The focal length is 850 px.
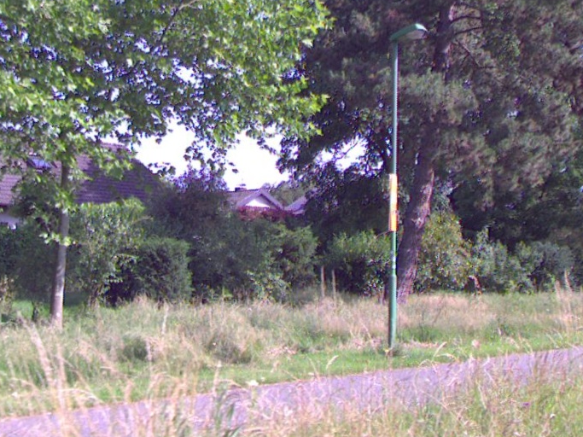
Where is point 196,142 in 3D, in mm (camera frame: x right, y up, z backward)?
(-1931, 1483, -17108)

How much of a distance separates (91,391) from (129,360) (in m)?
2.83

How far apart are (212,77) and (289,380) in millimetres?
6807

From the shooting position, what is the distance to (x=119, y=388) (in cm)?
910

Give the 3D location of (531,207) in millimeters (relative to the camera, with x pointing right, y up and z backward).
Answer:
(12782, 485, -49598)

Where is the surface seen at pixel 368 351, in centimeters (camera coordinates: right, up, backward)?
(116, -203, -1379)

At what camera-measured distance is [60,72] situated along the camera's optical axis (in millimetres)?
12282

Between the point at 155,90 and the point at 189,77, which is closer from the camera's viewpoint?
the point at 155,90

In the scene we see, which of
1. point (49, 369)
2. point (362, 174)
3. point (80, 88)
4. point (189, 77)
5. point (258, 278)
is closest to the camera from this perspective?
point (49, 369)

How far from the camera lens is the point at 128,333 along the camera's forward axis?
39.9ft

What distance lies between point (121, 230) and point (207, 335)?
344 inches

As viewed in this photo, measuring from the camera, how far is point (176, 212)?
25673 mm

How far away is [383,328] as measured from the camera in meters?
15.9

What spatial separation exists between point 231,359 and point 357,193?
2298cm

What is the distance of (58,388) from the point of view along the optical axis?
9.20 m

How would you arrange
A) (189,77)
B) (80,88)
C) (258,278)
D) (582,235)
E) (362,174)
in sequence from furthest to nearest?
(582,235), (362,174), (258,278), (189,77), (80,88)

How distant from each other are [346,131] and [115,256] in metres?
17.3

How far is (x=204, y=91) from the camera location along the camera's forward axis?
49.1ft

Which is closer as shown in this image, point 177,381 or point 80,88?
point 177,381

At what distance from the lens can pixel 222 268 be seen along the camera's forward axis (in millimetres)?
21364

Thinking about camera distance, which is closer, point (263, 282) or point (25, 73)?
point (25, 73)

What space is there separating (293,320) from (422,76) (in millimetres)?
6024

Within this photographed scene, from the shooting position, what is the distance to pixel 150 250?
1915 cm
